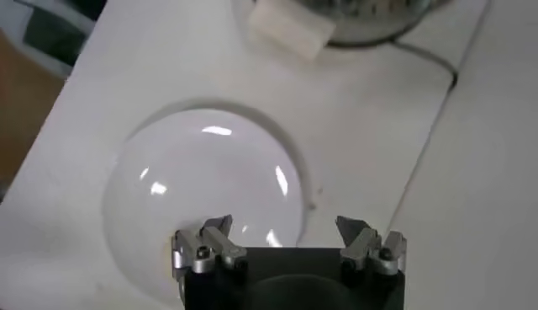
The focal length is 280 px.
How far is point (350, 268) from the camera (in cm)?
15.0
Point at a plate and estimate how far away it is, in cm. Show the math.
Pixel: (204, 167)
Edge pixels: (108, 244), (286, 152)
Apparent size = √((286 - 108)² + (244 - 152)²) = 200 px
Real size ≈ 30.9 cm
Distance from the camera = focal length · real size / apparent size = 280 · 30.9 / 200 = 43.3 cm
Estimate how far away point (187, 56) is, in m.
0.441
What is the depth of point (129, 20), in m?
0.429
